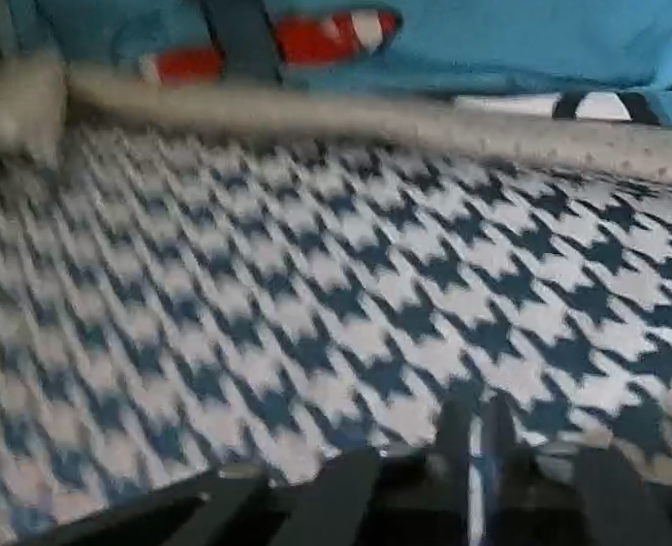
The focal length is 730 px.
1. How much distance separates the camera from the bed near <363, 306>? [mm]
221 millimeters
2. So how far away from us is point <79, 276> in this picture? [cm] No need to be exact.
26 centimeters
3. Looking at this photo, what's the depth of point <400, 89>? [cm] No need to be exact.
29 centimeters
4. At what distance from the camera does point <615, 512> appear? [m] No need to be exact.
0.08 meters
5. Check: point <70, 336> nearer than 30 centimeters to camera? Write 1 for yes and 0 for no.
1
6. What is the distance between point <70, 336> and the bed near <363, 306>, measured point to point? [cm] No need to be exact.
10 centimeters
